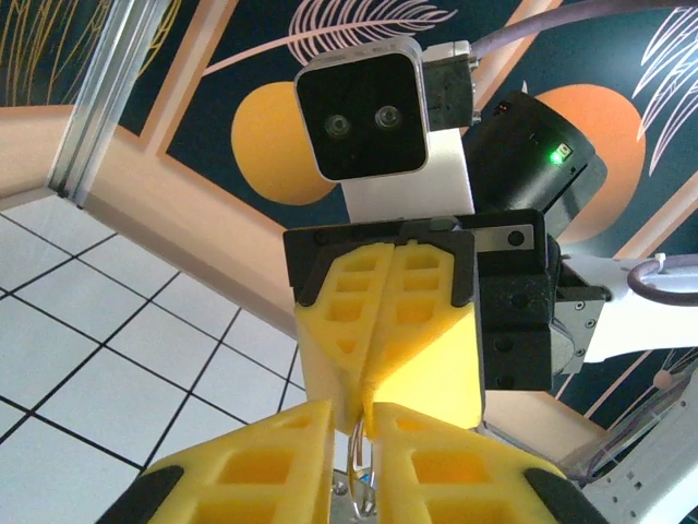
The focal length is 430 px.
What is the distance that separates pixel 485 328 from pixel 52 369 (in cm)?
39.3

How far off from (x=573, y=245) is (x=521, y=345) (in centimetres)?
58.3

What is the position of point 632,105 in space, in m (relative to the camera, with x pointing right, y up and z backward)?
(0.390, 0.218, -0.584)

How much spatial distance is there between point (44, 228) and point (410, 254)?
21.66 inches

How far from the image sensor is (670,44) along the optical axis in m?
0.554

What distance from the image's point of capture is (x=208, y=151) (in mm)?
639

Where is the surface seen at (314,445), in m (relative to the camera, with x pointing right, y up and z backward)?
(-0.005, -0.030, -0.070)

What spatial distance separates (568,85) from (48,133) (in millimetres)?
700

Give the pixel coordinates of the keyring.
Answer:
[363,464]

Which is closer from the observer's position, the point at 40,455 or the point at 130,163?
the point at 40,455

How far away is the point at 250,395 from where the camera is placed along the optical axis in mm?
502

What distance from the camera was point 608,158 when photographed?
61.3 centimetres

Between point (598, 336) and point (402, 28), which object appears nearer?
point (598, 336)

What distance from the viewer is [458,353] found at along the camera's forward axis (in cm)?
10.7

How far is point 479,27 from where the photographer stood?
559mm

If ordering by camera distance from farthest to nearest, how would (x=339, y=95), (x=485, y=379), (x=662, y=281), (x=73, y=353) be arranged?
(x=73, y=353) > (x=662, y=281) > (x=485, y=379) > (x=339, y=95)

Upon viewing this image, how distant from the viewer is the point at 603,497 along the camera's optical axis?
439 mm

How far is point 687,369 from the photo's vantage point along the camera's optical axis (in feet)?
2.364
